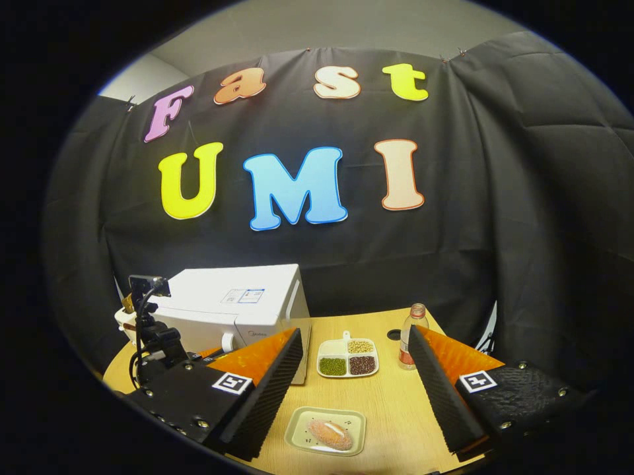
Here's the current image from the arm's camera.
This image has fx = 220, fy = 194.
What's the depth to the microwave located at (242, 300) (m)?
0.417 m
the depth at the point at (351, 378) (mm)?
402 mm
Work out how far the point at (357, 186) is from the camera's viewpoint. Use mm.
715 mm
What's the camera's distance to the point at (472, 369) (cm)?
6.1 cm
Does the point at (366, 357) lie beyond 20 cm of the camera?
yes
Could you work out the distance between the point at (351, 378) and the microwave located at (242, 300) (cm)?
33.5 cm
